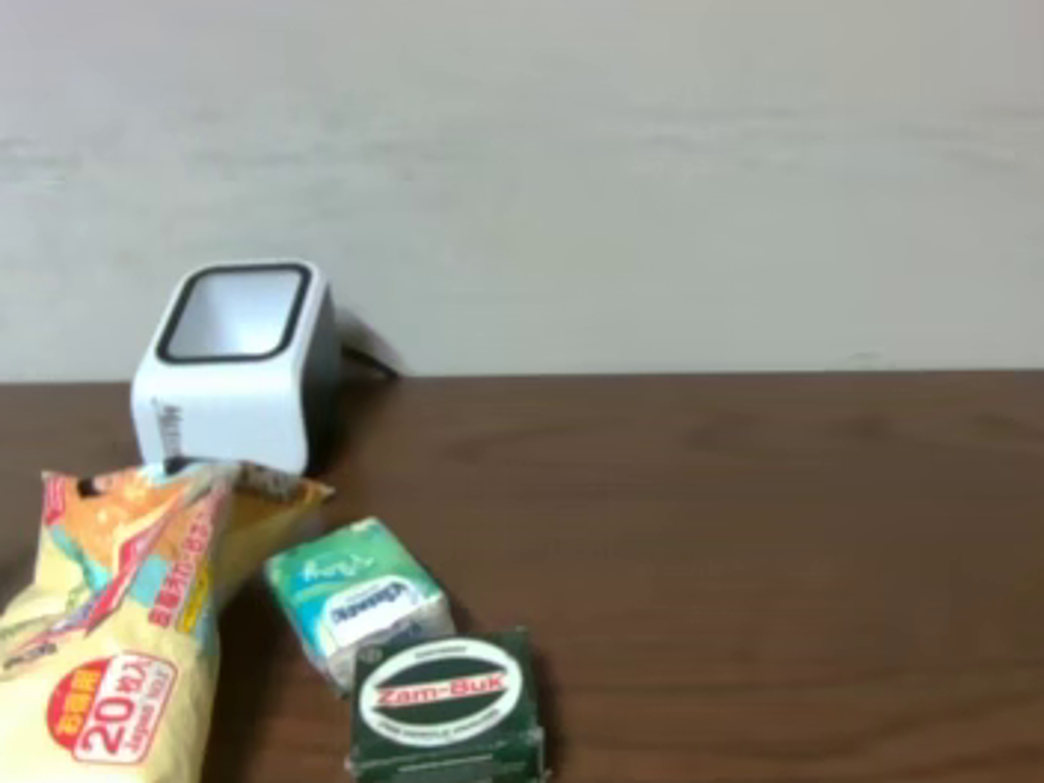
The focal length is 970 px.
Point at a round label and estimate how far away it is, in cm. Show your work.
Position in the image: (440, 692)
Endpoints: (359, 709), (521, 677)
Apparent size = sqrt((521 - 359)^2 + (709 - 677)^2) = 165 px
Real size: about 5.5 cm
Depth = focal length * real size / apparent size = 970 * 5.5 / 165 = 32.3 cm
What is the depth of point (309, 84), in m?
0.535
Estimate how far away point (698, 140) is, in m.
0.537
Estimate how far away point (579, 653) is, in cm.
37.9
